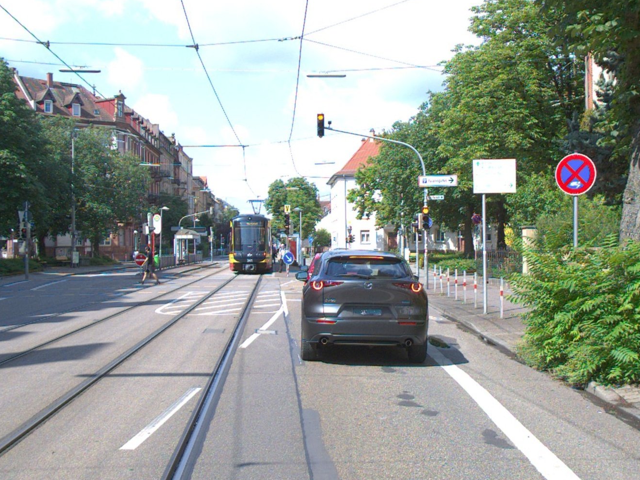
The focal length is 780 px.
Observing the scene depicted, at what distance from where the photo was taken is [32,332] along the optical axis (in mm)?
14747

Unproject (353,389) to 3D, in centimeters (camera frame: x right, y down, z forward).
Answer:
(37, 159, 867)

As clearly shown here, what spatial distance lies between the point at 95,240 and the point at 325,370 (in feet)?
230

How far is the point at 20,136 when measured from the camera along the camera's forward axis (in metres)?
50.0

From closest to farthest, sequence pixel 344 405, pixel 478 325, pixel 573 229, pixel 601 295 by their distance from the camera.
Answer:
pixel 344 405 < pixel 601 295 < pixel 478 325 < pixel 573 229

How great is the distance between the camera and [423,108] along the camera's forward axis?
49407 millimetres

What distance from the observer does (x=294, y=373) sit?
9848 mm

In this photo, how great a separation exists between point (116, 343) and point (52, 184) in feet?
155

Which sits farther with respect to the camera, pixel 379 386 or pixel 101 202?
pixel 101 202

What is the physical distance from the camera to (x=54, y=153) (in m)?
58.7

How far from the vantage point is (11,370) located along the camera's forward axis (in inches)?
399

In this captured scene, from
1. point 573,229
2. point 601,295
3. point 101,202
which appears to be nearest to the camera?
point 601,295

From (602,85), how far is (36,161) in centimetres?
4275

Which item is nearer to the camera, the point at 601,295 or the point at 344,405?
the point at 344,405

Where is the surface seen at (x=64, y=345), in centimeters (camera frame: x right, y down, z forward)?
(-412, 162, 1265)

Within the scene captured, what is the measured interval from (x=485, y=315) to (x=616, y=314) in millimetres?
8399

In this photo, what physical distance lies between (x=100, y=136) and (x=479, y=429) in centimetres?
7384

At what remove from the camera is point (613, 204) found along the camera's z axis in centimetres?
1760

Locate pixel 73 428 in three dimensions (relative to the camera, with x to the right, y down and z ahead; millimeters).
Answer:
(-2107, 1540, 6716)

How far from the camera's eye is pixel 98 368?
10.2 meters

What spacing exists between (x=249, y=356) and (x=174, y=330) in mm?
4082

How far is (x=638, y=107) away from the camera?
34.0 ft
